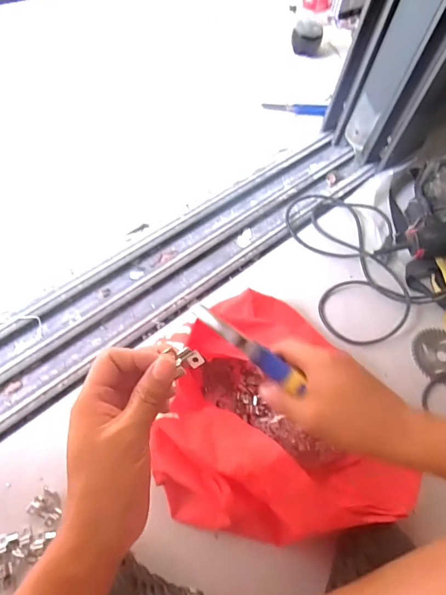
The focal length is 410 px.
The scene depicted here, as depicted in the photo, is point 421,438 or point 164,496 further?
point 164,496

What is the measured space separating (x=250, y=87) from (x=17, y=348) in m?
0.830

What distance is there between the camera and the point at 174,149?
36.81 inches

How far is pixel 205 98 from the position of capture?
40.41 inches

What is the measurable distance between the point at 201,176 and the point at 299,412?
65.1cm

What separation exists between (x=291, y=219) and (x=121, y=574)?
0.641 metres

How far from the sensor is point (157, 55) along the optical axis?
116.6 cm

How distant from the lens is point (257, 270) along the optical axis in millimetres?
748

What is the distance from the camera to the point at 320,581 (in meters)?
0.509

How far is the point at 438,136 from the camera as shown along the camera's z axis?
1079mm

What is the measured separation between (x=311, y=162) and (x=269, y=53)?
0.438 m

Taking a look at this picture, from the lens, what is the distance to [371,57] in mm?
763

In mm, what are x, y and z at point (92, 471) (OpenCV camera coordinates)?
(-85, 113, 263)

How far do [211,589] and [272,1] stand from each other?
4.745ft

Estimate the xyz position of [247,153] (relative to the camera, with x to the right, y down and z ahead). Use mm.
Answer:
(57, -328, 919)

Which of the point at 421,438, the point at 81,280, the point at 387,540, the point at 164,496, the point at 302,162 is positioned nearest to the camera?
the point at 421,438

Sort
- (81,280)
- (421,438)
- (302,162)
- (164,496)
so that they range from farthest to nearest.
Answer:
(302,162) > (81,280) > (164,496) > (421,438)

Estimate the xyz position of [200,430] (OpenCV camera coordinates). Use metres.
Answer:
(-0.027, 0.160, 0.487)

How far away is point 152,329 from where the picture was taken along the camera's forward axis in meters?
0.679

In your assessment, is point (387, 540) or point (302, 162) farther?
point (302, 162)

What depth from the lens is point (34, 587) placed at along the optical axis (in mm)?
239

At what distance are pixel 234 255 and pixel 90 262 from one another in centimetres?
26.6

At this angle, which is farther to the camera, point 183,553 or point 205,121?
point 205,121
